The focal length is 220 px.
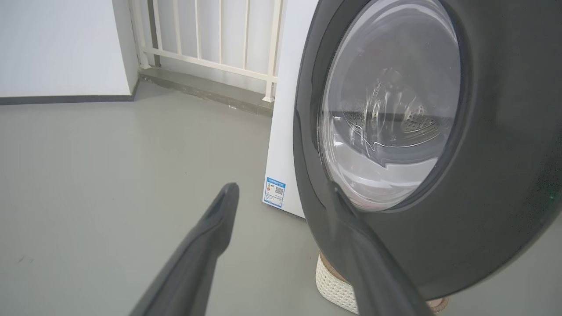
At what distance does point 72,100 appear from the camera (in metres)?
1.250

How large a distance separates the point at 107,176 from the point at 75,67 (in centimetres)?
89.4

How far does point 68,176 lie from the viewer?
0.746 metres

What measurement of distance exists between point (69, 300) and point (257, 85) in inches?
51.47

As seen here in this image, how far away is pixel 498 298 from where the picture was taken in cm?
56.3

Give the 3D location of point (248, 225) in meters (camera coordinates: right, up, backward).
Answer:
(-0.105, -0.230, -0.677)

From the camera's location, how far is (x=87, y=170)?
786 mm

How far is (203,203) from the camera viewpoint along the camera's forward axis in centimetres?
72.5

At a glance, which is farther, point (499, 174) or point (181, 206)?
point (181, 206)

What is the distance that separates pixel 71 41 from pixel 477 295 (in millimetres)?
2059

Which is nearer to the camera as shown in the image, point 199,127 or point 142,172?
point 142,172

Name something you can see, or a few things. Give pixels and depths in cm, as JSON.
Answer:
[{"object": "blue sticker", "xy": [273, 192], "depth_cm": 70.3}, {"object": "white railing", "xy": [221, 35], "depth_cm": 130.9}]

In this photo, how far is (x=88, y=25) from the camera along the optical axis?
1.101m

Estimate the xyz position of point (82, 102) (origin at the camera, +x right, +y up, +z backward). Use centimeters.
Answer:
(-124.4, 31.6, -127.9)

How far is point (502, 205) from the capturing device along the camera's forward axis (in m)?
0.144

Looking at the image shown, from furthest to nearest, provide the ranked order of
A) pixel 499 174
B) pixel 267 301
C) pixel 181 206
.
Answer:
1. pixel 181 206
2. pixel 267 301
3. pixel 499 174

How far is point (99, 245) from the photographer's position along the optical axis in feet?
1.799

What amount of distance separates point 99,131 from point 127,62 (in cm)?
56.3
